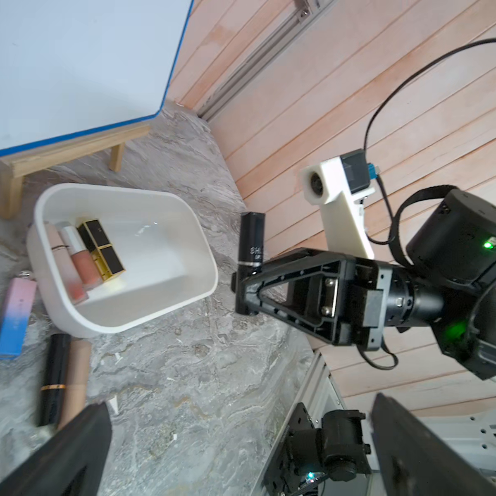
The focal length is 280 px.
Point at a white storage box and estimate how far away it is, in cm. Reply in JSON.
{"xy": [149, 221], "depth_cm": 44.5}
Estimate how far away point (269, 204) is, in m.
0.785
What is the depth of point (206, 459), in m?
0.371
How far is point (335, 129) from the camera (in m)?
0.681
